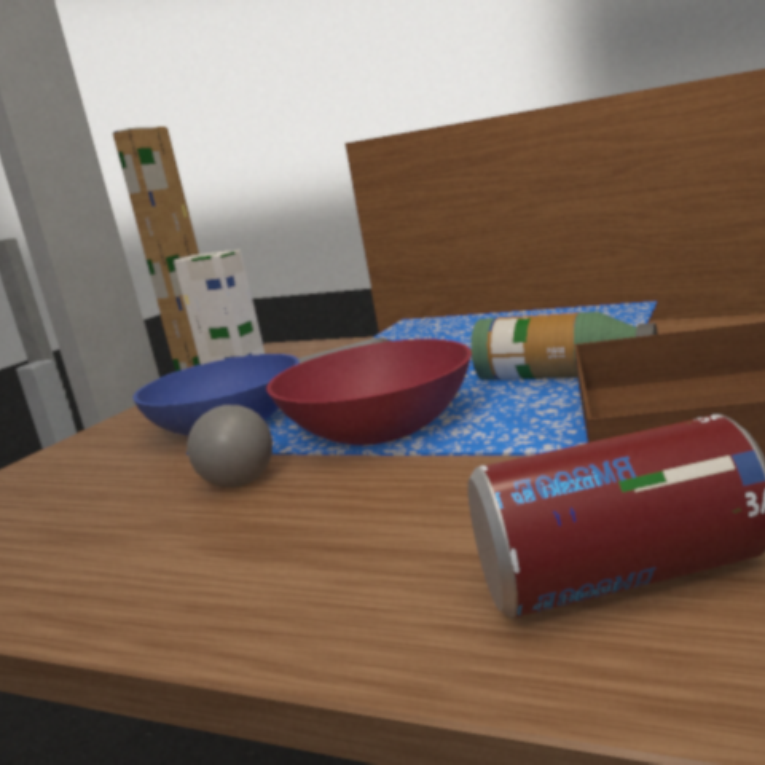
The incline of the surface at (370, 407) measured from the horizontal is 68 deg.
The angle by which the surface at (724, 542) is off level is 77 deg.
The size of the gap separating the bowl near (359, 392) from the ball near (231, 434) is 0.6 inches.
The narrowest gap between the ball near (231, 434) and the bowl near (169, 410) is 1.9 inches.
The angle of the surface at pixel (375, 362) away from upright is 28 deg.
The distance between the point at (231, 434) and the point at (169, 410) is 4.7 inches.
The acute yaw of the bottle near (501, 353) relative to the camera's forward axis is 60 deg.
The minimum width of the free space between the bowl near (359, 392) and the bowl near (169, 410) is 0.4 inches.
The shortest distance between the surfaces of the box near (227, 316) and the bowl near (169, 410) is 0.3 inches.
